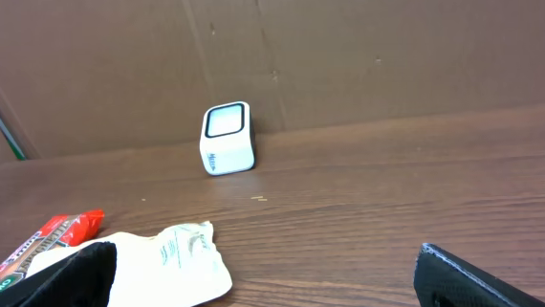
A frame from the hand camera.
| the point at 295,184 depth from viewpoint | 47.2 cm |
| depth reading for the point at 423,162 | 45.2 cm |
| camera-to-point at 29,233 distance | 51.0 cm |
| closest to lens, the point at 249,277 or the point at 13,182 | the point at 249,277 |
